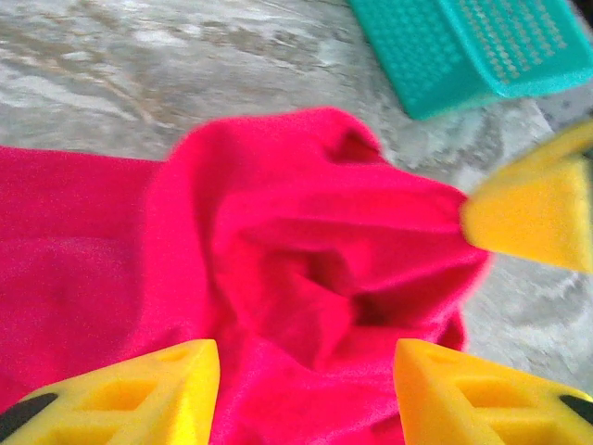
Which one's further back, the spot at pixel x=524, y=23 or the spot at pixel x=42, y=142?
The spot at pixel x=524, y=23
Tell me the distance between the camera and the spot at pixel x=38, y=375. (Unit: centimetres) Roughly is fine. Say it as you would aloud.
Eighteen centimetres
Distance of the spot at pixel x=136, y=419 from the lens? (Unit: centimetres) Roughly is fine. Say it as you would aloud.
Six centimetres
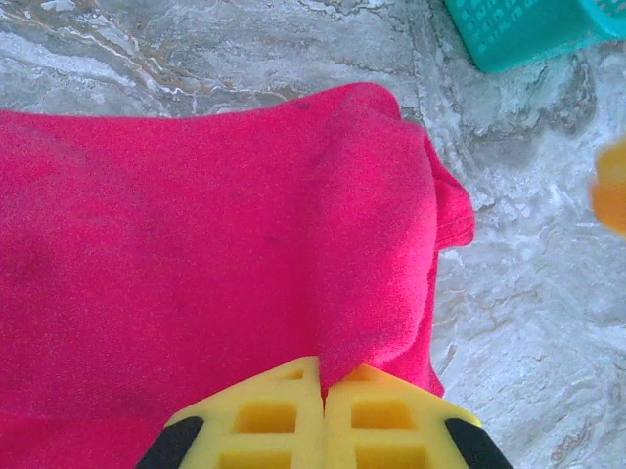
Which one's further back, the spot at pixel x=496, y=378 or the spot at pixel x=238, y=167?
The spot at pixel x=496, y=378
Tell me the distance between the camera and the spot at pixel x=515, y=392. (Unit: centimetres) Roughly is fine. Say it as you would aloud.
Twenty-eight centimetres
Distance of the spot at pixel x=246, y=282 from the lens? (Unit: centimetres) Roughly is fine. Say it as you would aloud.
Nineteen centimetres
